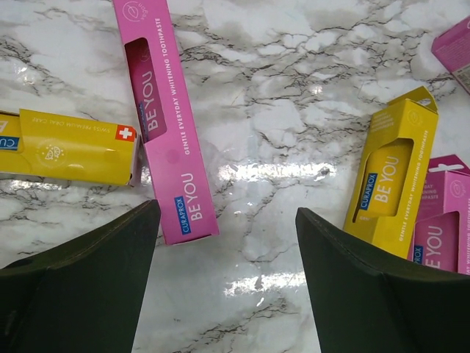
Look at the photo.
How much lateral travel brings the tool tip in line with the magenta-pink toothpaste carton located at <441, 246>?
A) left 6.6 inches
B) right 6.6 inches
B)
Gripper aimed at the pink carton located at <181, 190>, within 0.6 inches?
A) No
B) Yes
A)
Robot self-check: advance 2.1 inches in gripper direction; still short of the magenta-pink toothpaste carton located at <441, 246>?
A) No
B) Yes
A)
